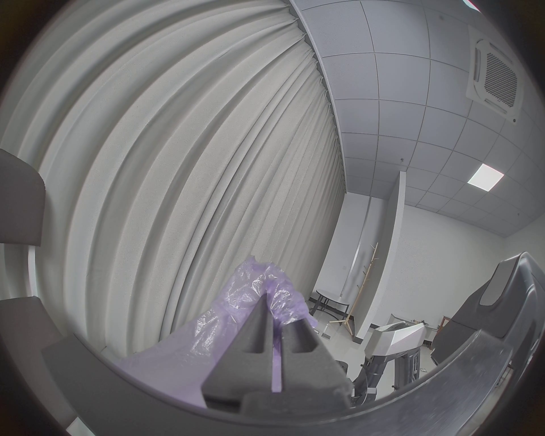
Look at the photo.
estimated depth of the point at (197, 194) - 62.7 centimetres
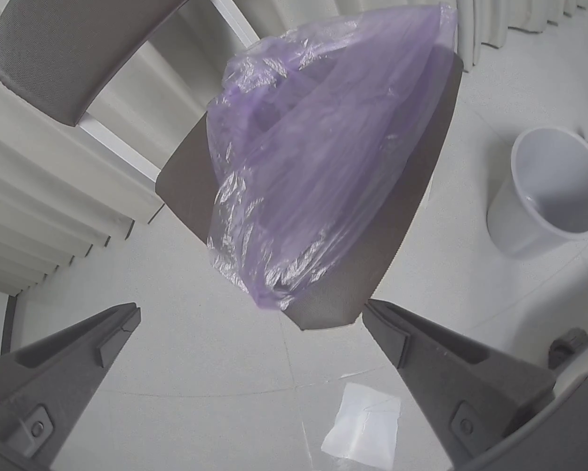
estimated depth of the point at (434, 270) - 58.0 centimetres
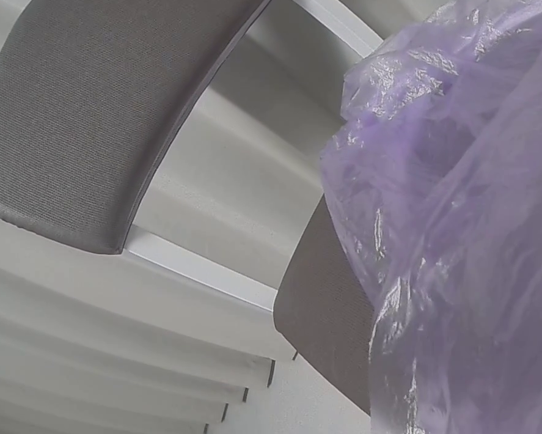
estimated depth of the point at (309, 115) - 54.3 centimetres
